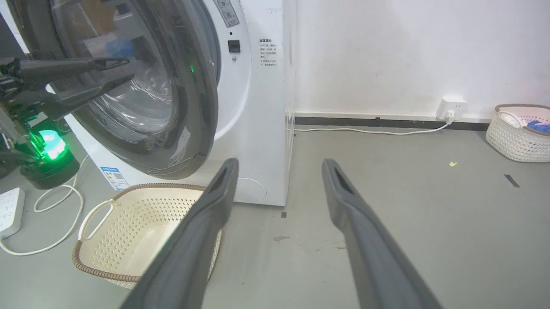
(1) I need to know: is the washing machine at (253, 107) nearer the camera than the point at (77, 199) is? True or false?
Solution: True
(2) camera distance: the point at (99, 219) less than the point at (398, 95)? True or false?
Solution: True
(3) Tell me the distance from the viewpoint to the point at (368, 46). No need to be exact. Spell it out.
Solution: Eighty-two centimetres
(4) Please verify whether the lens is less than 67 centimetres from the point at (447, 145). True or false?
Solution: False
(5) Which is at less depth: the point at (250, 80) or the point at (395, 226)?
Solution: The point at (250, 80)
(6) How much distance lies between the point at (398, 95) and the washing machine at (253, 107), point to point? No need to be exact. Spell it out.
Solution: Seventy-eight centimetres
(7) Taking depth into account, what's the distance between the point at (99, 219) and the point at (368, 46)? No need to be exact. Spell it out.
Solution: One hundred fifteen centimetres
